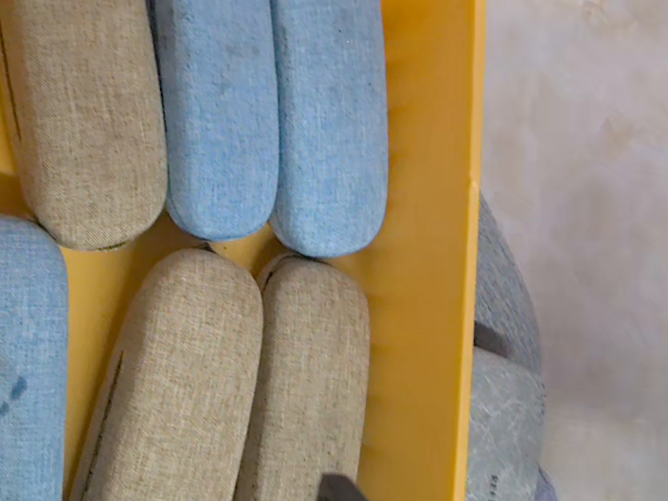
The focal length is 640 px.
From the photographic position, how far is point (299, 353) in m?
0.290

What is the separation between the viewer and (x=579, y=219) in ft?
1.714

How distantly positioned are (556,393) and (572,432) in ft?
0.099

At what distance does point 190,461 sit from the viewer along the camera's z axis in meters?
0.244

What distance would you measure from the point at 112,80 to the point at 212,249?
0.092 metres

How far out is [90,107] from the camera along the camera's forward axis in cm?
21.1

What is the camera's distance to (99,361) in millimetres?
254

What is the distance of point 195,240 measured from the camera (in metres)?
0.282

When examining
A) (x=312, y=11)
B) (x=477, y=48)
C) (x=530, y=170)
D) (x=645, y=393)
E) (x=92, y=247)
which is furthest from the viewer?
(x=645, y=393)

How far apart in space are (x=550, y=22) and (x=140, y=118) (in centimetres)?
36.0

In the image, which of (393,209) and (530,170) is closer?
(393,209)

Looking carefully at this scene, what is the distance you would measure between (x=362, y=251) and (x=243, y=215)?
0.082m

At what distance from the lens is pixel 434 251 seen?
1.049 ft

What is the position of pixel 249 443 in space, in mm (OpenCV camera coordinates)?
(-38, 75, 281)

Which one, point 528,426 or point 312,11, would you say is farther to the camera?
point 528,426

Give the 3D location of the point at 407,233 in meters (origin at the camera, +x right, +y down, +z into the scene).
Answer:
(0.030, -0.009, 0.326)

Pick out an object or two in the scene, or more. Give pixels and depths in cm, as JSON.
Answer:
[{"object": "yellow tray", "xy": [471, 59], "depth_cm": 31.4}]

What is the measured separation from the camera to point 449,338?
31.3cm
